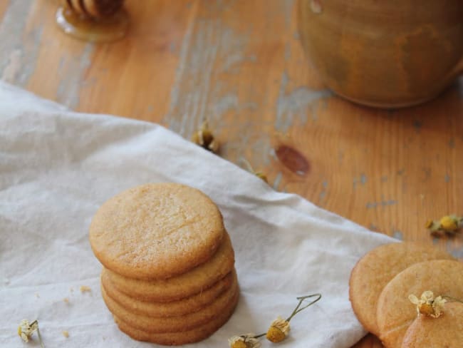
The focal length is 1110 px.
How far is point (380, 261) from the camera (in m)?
0.503
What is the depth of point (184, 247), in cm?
47.6
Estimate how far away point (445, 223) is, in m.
0.542
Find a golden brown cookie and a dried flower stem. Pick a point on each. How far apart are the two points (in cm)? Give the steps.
Golden brown cookie: at (177, 319), depth ≈ 48.3 cm
Dried flower stem: at (298, 308), depth ≈ 50.8 cm
Offset across the image ≈ 5.4 cm
Depth offset = 50.8 − 48.3 = 2.5 cm
Straight-line distance = √(offset across the image² + depth offset²) = √(5.4² + 2.5²) = 6.0 cm
